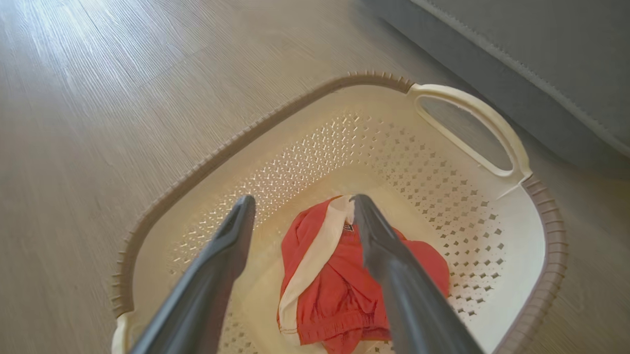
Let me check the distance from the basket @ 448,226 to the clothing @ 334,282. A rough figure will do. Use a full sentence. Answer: Between the basket @ 448,226 and the clothing @ 334,282, the distance is 13 cm.
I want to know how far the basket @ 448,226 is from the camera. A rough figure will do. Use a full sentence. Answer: Seen from the camera, the basket @ 448,226 lies at a depth of 27 cm.
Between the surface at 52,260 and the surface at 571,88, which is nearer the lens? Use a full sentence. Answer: Looking at the surface at 571,88 and the surface at 52,260, what sits nearer the lens is the surface at 571,88.
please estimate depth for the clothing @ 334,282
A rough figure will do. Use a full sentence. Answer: The camera sees the clothing @ 334,282 at a depth of 26 cm.
